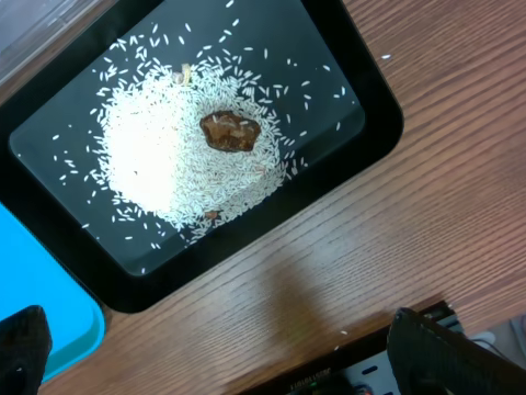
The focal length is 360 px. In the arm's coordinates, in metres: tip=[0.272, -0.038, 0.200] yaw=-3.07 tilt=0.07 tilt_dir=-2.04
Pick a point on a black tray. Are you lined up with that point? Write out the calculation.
Black tray: at (128, 289)
Going straight down, the gripper lands at: (210, 146)
Gap right in the image ≈ -0.074 m
Gap up in the image ≈ -0.130 m
Image right, in the arm's axes = (cos(yaw), sin(yaw)) = (cos(-3.07), sin(-3.07)) = (-0.997, -0.072)
Image up, in the arm's axes = (-sin(yaw), cos(yaw)) = (0.072, -0.997)
Move = gap right × image right + gap up × image up = -0.074 × (-0.997, -0.072) + (-0.130) × (0.072, -0.997) = (0.064, 0.135) m
Goal = tip + move = (0.272, -0.038) + (0.064, 0.135) = (0.336, 0.097) m
Distance to move = √(0.064² + 0.135²) = 0.149 m
Lined up (within 0.02 m)? 0.149 ≥ 0.02, so no
